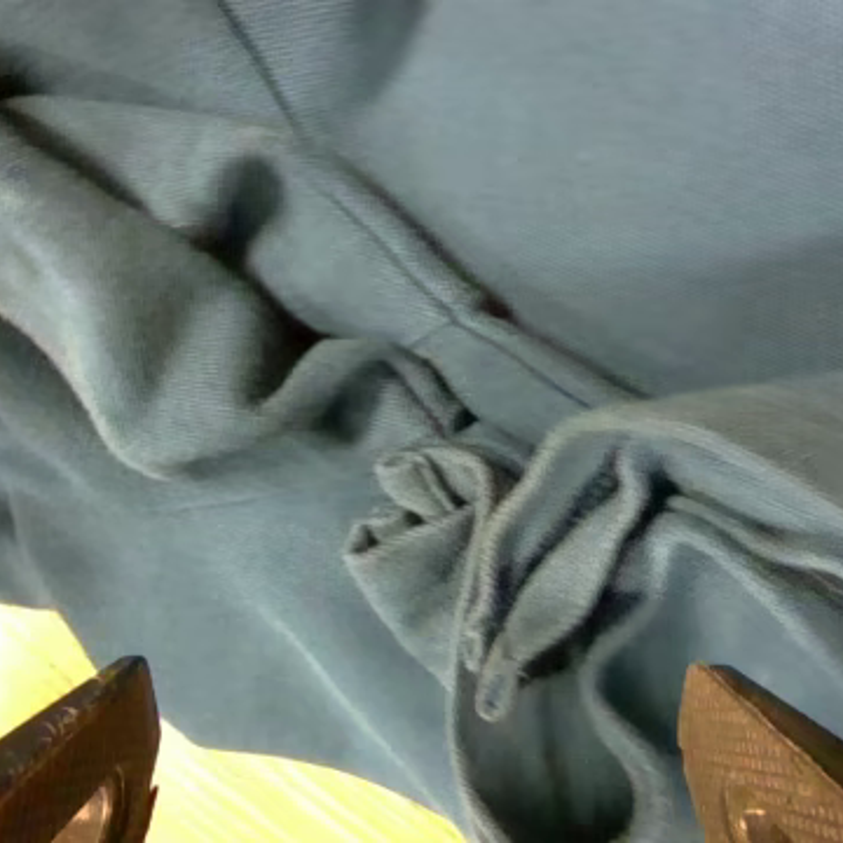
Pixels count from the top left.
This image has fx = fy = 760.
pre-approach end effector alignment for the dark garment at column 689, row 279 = right by 0.05 metres, up by 0.03 metres
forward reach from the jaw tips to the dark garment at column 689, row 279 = 0.09 metres
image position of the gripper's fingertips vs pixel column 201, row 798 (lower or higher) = higher
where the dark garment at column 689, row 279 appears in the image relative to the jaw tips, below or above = above
